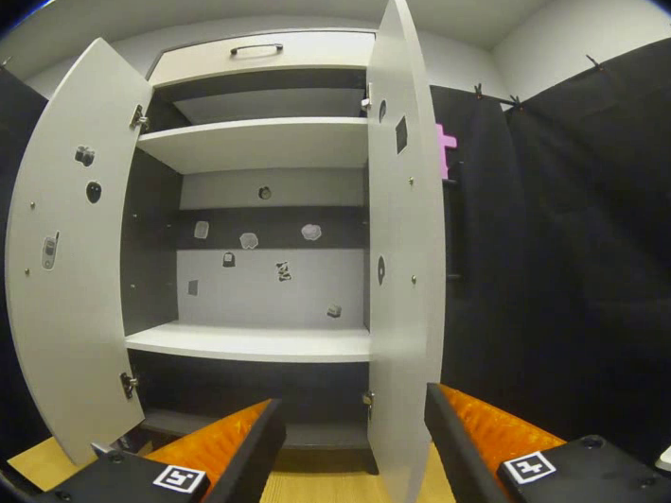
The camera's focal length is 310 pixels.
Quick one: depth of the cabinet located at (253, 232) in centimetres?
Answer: 78.3
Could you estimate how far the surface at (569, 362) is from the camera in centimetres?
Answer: 75.6
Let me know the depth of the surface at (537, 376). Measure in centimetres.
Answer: 85.4
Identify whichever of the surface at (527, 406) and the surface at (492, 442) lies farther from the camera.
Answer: surface at (527, 406)
